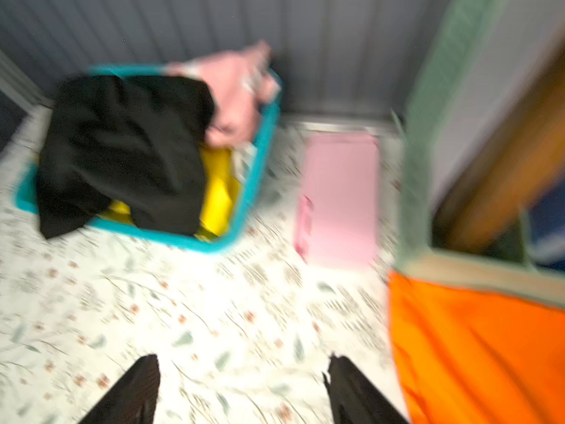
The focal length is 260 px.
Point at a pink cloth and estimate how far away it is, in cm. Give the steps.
Position in the image: (242, 86)
Edges: (216, 53), (239, 144)
Apparent span = √((239 - 216)² + (144 - 53)²) = 94 px
Actual span ≈ 10.9 cm
Depth = focal length × actual span / apparent span = 260 × 10.9 / 94 = 30.1 cm
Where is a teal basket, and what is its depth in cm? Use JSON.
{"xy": [182, 241], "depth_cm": 28.6}
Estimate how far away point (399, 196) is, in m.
0.37
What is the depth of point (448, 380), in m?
0.27
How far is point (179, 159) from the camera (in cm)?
27.8
